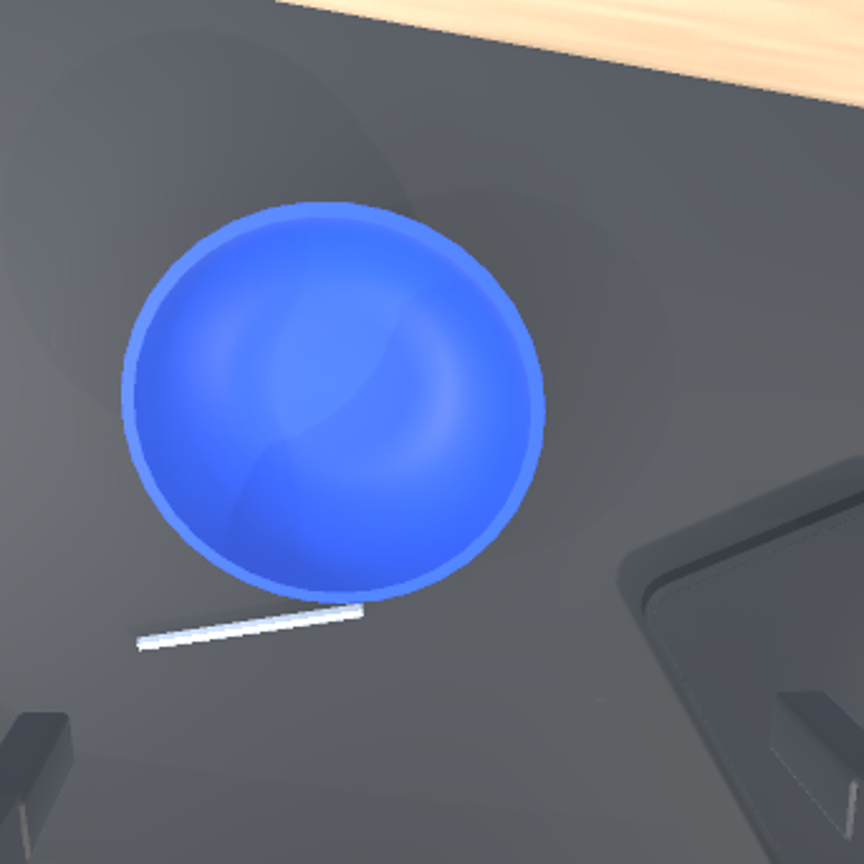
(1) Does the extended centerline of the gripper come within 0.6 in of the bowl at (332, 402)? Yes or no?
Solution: no
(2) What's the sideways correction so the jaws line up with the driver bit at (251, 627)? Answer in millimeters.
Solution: left: 36 mm
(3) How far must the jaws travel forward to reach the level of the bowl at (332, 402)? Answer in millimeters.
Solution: 105 mm
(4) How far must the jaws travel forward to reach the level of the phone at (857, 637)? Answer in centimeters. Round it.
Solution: 9 cm
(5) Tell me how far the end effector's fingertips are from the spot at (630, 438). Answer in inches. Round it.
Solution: 5 in
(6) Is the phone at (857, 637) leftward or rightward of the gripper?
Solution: right
